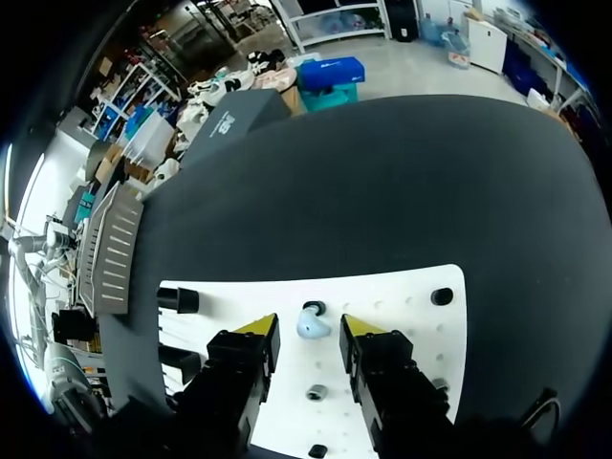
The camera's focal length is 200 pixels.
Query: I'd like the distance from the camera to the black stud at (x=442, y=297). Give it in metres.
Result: In camera coordinates, the black stud at (x=442, y=297) has a depth of 0.095 m.
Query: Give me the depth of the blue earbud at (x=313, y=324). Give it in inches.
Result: The range from the camera to the blue earbud at (x=313, y=324) is 3.7 in.
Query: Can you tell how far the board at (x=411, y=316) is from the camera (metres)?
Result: From the lens, the board at (x=411, y=316) is about 0.107 m away.
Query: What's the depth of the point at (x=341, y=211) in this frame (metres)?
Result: The camera is separated from the point at (x=341, y=211) by 0.150 m.
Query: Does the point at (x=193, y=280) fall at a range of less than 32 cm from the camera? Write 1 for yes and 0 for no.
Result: 1
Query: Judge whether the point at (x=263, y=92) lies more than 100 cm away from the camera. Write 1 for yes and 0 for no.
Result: 0
